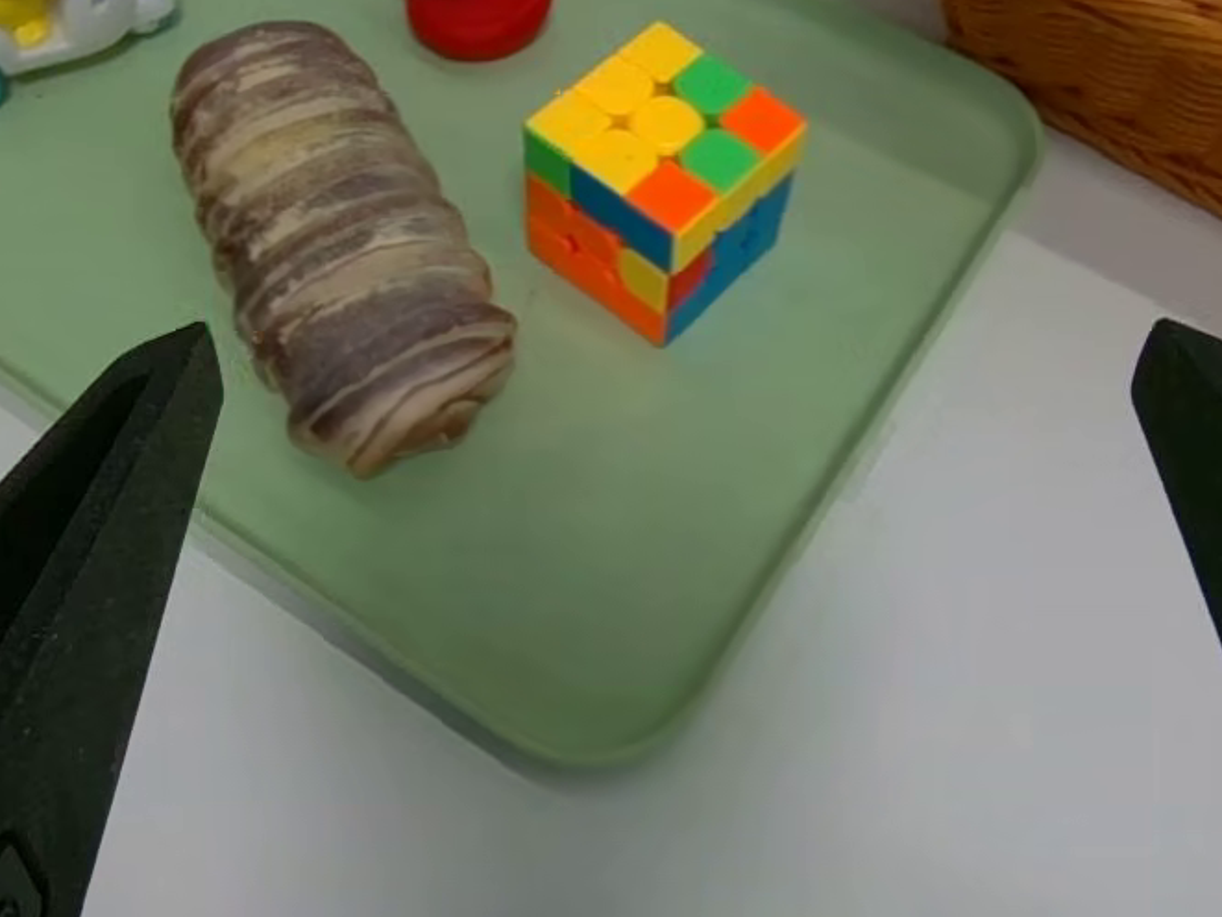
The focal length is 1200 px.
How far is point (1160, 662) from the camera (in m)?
0.310
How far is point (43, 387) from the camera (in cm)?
34.7
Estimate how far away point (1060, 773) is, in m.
0.297
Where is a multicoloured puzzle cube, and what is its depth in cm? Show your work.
Pixel: (662, 143)
Opposite edges: (575, 283), (735, 70)
Size in pixels = √((735 - 575)² + (283 - 70)²) = 266 px
Real size ≈ 7.5 cm
Distance from the camera = focal length × real size / size in pixels = 1200 × 7.5 / 266 = 33.8 cm
